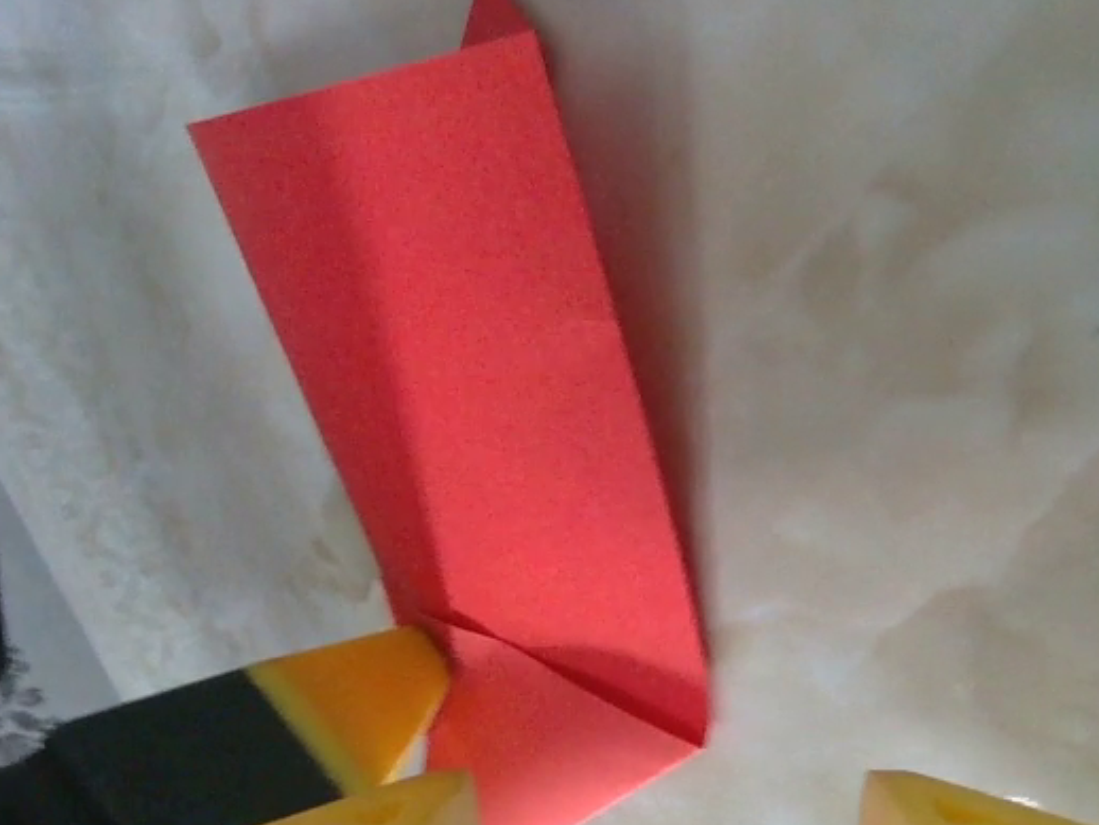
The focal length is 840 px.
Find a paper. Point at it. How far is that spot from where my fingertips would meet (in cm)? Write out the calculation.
Where the fingertips would meet: pixel (670, 812), depth ≈ 9.3 cm
Paper: pixel (406, 213), depth ≈ 12.6 cm
Ahead = object depth - fingertip depth = 12.6 - 9.3 = 3.3 cm
Right of the fingertips ≈ -4.0 cm
Down from the fingertips ≈ -7.8 cm
Distance = sqrt(ahead^2 + right^2 + down^2) = sqrt(3.3^2 + (-4.0)^2 + (-7.8)^2) = 9.4 cm
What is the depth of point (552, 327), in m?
0.117
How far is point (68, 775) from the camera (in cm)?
14.5
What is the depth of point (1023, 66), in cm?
6.8
